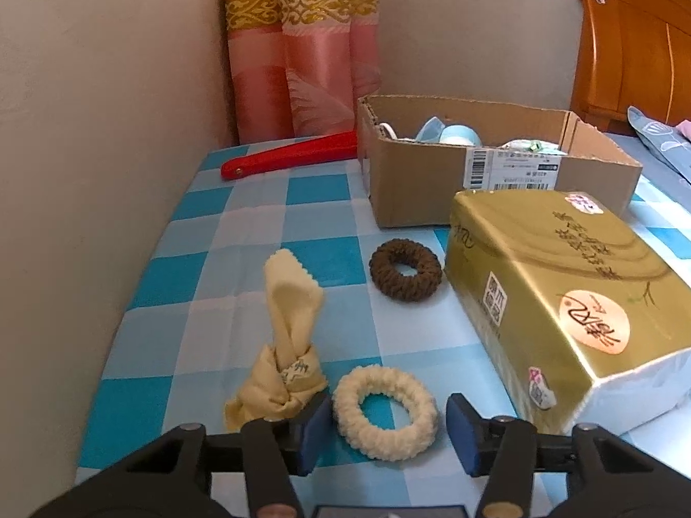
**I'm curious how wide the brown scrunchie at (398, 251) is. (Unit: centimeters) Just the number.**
4.4

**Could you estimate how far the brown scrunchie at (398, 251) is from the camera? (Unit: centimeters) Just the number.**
23.3

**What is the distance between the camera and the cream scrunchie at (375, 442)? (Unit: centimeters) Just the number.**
14.4

